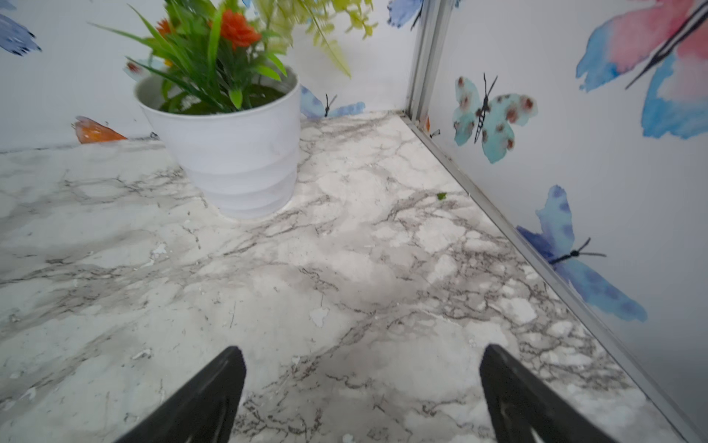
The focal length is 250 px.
From the end effector fingertips to the white flower pot seen at column 237, row 153 it is 169 mm.
